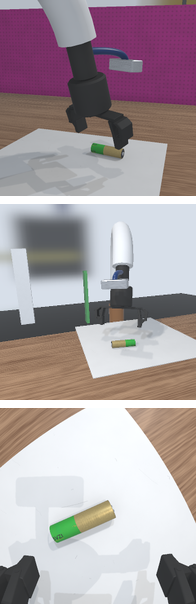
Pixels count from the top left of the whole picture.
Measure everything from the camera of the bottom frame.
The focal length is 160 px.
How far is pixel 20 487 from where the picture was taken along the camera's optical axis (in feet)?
0.574

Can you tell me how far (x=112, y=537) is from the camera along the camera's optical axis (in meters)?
0.181

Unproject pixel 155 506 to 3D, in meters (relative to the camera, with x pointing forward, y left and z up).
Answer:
(0.179, -0.068, -0.001)

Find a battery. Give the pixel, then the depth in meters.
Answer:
[82,521], 0.158 meters

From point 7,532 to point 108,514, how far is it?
5.20 inches

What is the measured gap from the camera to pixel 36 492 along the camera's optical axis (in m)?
0.176

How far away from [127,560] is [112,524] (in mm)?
50

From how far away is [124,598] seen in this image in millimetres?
188

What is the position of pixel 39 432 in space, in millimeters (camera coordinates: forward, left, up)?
(171, 73, 91)

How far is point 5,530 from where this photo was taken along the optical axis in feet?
0.587

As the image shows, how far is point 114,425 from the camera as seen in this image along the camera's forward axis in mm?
171

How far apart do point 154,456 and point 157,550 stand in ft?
0.376

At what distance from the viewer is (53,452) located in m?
0.172

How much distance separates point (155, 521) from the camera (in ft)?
0.592
